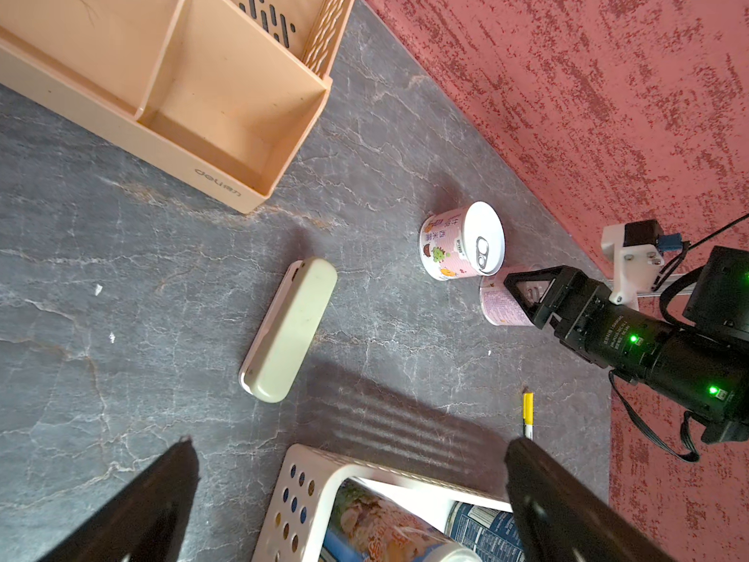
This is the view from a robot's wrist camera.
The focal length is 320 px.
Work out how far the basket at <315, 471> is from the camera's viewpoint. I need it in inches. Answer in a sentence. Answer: Relative to the camera, the basket at <315, 471> sits at a depth of 8.3 inches.
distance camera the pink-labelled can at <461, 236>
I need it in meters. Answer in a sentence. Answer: Looking through the camera, the pink-labelled can at <461, 236> is about 0.328 meters away.
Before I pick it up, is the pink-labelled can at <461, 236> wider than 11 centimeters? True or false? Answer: false
